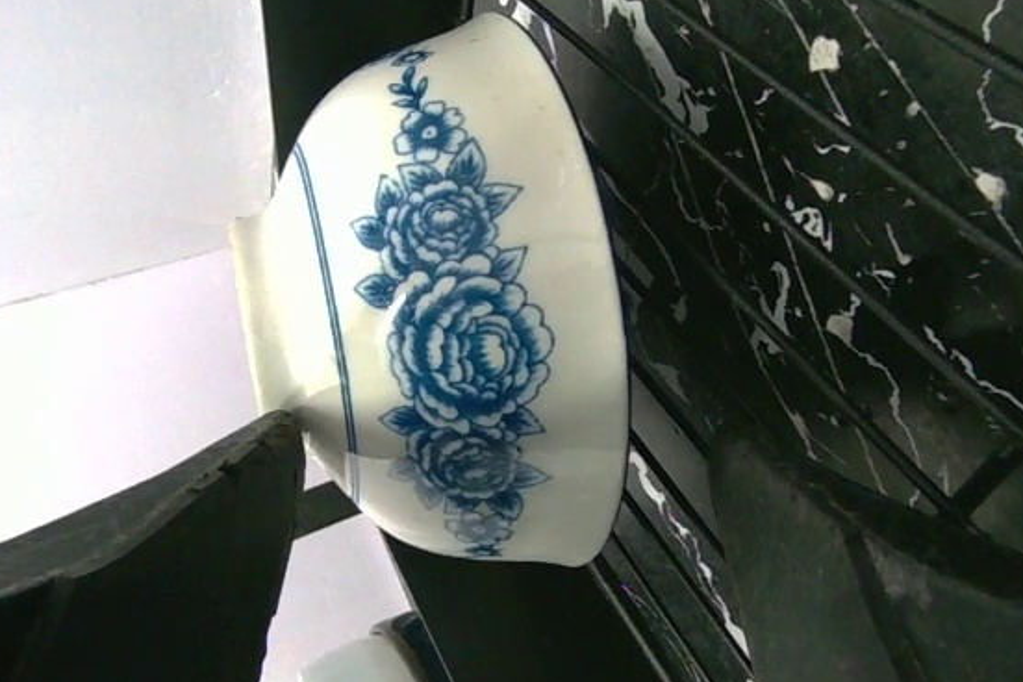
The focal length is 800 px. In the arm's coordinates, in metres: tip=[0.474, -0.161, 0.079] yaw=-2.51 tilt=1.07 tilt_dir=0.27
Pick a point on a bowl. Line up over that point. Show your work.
Bowl: at (425, 260)
Spot straight below the gripper: (504, 423)
Error right in the picture: about 0.000 m
Error up in the picture: about 0.037 m
Picture right, in the arm's axes = (cos(yaw), sin(yaw)) = (cos(-2.51), sin(-2.51)) = (-0.807, -0.590)
Picture up, in the arm's axes = (-sin(yaw), cos(yaw)) = (0.590, -0.807)
Move = error right * picture right + error up * picture up = 0.000 * (-0.807, -0.590) + 0.037 * (0.590, -0.807) = (0.022, -0.030) m
Goal = tip + move = (0.474, -0.161) + (0.022, -0.030) = (0.496, -0.191) m
Length of the move = sqrt(0.022^2 + (-0.030)^2) = 0.037 m
Already lined up (within 0.02 m)? 0.037 >= 0.02, so no
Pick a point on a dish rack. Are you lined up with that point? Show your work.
Dish rack: at (944, 93)
Spot straight below the gripper: (504, 423)
Error right in the picture: about 0.031 m
Error up in the picture: about 0.061 m
Picture right, in the arm's axes = (cos(yaw), sin(yaw)) = (cos(-2.51), sin(-2.51)) = (-0.807, -0.590)
Picture up, in the arm's axes = (-sin(yaw), cos(yaw)) = (0.590, -0.807)
Move = error right * picture right + error up * picture up = 0.031 * (-0.807, -0.590) + 0.061 * (0.590, -0.807) = (0.011, -0.068) m
Goal = tip + move = (0.474, -0.161) + (0.011, -0.068) = (0.485, -0.229) m
Length of the move = sqrt(0.011^2 + (-0.068)^2) = 0.069 m
Lined up (within 0.02 m)? 0.069 >= 0.02, so no
